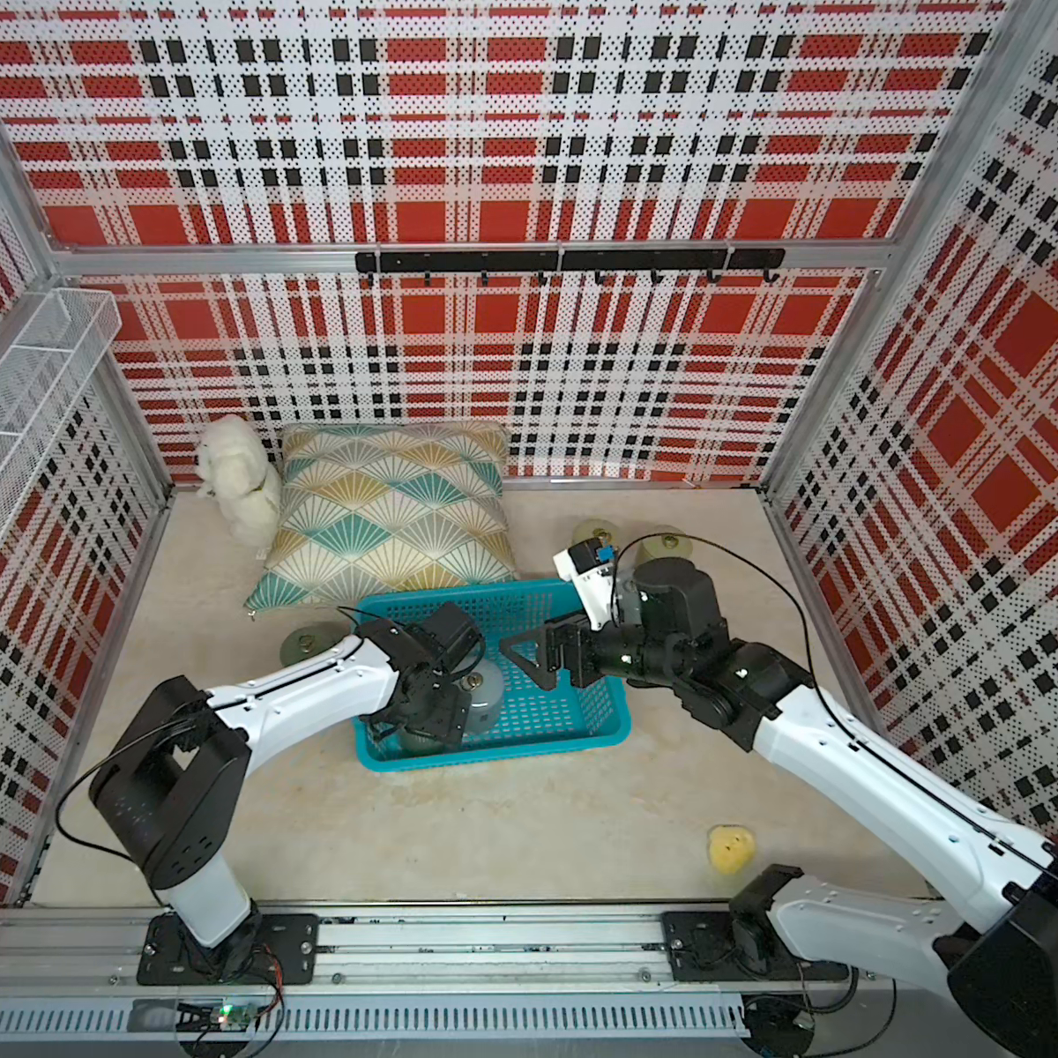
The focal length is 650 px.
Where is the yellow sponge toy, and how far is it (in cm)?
(729, 846), 80.1 cm
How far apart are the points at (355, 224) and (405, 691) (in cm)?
64.8
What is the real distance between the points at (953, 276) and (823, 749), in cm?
72.6
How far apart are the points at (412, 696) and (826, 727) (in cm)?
35.8
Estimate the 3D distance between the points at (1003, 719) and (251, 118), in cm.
116.6
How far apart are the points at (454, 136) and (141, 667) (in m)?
0.87
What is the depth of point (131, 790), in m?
0.47
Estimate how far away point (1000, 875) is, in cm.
41.0
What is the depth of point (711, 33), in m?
0.73
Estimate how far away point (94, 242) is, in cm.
90.5
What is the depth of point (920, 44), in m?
0.75
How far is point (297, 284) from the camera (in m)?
0.97
